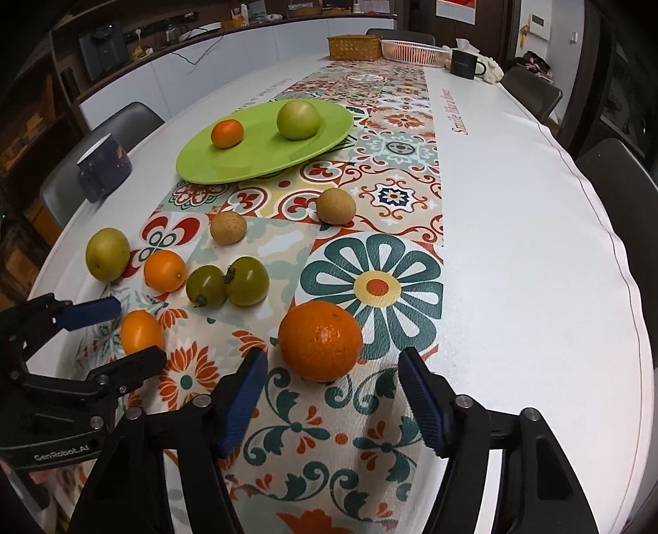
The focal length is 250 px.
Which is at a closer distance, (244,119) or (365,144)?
(365,144)

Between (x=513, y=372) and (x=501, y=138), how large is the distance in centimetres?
34.9

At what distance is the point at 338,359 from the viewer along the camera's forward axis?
4.23 inches

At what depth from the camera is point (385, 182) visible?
214 millimetres

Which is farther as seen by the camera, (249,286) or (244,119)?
(244,119)

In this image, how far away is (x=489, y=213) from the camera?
190 millimetres

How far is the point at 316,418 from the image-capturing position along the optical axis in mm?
120

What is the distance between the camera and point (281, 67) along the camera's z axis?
610 mm

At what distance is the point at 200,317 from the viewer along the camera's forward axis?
155mm

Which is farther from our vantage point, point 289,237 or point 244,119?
point 244,119

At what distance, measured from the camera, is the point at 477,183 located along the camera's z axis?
21.3 centimetres

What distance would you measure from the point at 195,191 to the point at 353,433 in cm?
26.4

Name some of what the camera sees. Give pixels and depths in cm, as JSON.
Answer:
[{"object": "dimpled mandarin", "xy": [321, 341], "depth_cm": 10.8}]

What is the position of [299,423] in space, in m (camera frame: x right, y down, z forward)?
(-0.018, 0.075, 0.119)

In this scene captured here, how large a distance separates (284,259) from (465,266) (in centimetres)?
12.9

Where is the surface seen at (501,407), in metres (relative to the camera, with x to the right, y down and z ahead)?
(0.099, 0.074, 0.112)

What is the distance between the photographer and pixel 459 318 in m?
0.143

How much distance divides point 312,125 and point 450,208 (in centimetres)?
17.0
